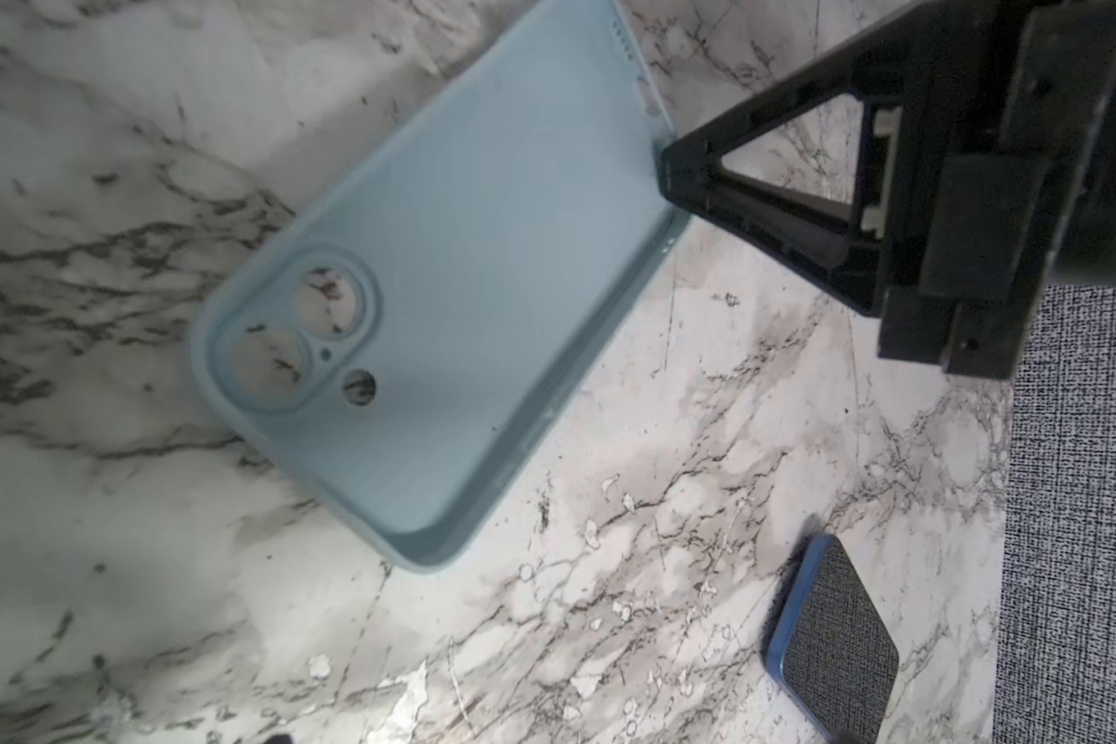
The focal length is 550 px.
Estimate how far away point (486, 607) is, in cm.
15.4
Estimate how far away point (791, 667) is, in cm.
24.7
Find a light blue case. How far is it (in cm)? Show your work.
Pixel: (397, 343)
Edges: (370, 157), (581, 377)
Span in pixels = sqrt((581 - 370)**2 + (377 - 157)**2) = 305 px
Physical span ~ 7.8 cm
Depth = focal length * physical span / span in pixels = 550 * 7.8 / 305 = 14.1 cm
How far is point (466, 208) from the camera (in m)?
0.14
